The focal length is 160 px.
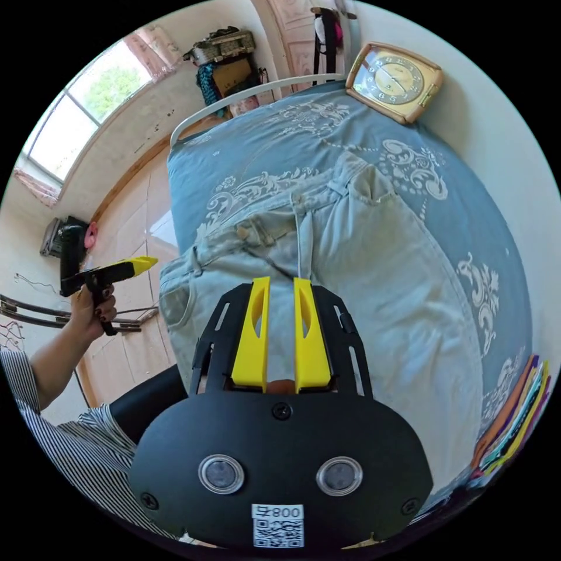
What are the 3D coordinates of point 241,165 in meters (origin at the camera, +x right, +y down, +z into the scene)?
(-0.153, -0.446, 0.507)

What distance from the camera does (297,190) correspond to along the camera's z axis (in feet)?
1.453

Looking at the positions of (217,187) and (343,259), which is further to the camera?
(217,187)

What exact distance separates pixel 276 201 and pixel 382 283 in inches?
14.09

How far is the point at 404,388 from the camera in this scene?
29.6 centimetres

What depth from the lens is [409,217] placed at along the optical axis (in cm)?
37.4

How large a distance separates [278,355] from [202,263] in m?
0.302

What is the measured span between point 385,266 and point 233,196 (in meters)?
0.499

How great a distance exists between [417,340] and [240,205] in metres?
0.632

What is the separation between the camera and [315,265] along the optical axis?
36.6 centimetres

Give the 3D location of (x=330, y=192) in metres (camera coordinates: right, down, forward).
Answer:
(0.133, -0.256, 0.404)

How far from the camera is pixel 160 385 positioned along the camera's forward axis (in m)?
0.353

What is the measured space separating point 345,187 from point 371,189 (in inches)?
3.12

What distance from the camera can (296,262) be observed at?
37.1cm

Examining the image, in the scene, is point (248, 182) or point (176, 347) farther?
point (248, 182)

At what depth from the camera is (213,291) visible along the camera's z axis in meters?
0.386

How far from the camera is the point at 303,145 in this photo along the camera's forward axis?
0.481 metres

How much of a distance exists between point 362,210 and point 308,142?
38.2 cm

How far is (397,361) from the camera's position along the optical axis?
1.028 ft

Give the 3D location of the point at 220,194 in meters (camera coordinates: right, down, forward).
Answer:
(-0.214, -0.310, 0.492)
